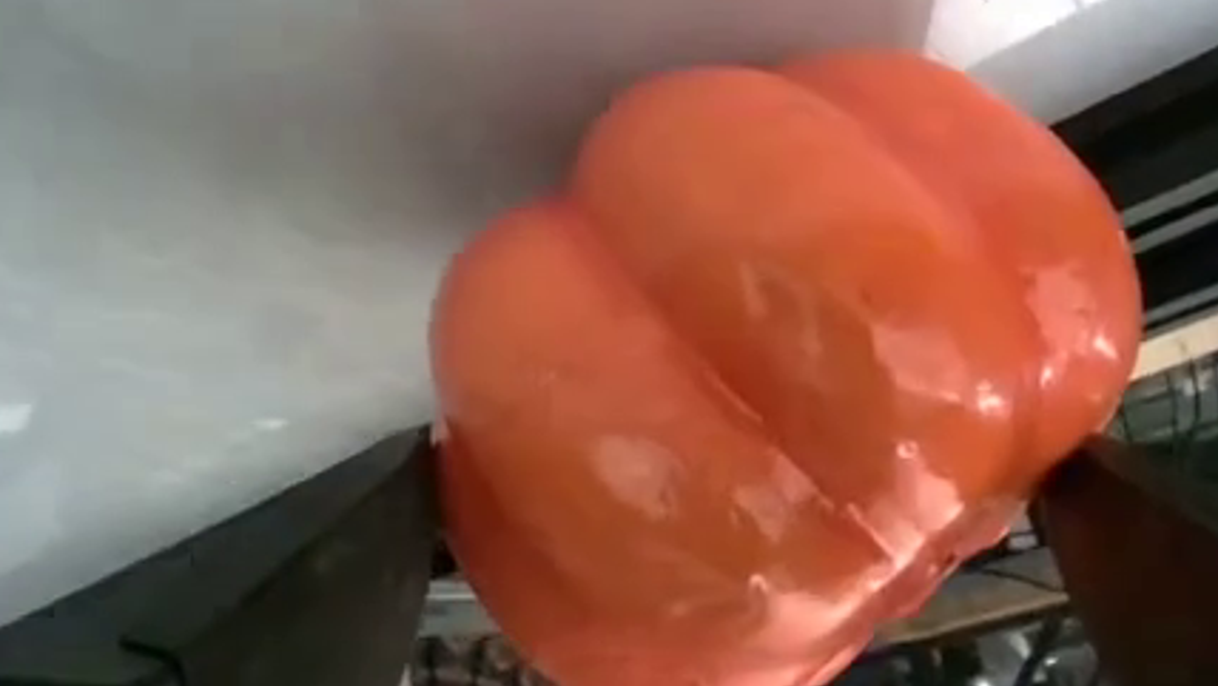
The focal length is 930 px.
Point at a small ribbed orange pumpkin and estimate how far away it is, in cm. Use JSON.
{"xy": [789, 343], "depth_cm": 8.5}
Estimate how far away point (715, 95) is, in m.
0.092
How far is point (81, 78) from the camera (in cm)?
8.7
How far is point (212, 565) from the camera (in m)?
0.073
